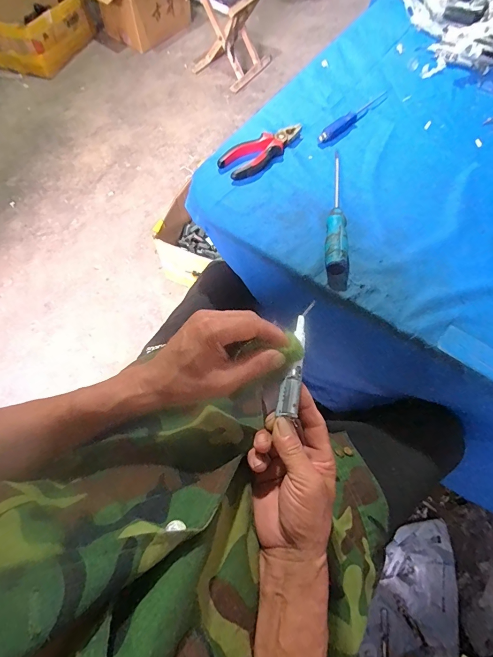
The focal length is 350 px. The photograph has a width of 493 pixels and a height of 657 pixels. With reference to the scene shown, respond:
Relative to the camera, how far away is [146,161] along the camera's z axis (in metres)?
1.447

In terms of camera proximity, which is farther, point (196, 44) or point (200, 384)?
point (196, 44)

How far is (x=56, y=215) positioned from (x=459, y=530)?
1639mm

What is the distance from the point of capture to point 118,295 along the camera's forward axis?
3.878 feet

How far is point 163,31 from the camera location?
5.832ft

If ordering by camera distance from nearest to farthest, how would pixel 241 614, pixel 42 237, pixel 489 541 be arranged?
1. pixel 241 614
2. pixel 489 541
3. pixel 42 237

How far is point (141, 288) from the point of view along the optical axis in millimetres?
1190

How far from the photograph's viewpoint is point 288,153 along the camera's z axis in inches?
22.57

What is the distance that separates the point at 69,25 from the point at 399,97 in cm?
180.1

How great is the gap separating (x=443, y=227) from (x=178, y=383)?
0.452 metres

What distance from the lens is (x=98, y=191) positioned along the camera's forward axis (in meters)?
1.390

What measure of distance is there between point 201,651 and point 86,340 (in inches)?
39.94

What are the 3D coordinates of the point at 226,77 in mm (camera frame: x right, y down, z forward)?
(-93, -1181, 1671)

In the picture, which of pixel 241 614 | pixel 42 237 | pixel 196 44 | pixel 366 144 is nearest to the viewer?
pixel 241 614

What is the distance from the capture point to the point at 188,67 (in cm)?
166.3

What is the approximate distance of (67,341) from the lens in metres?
1.093

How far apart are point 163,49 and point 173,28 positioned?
0.167 meters

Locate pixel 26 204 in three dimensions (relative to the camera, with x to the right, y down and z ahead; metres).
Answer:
(-0.831, -0.469, 1.350)

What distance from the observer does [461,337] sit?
0.438 meters

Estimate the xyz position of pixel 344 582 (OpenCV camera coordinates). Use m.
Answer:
(0.110, 0.284, 0.382)

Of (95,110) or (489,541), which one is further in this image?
(95,110)

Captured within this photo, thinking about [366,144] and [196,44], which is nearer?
[366,144]

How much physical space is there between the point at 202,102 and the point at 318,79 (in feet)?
3.721
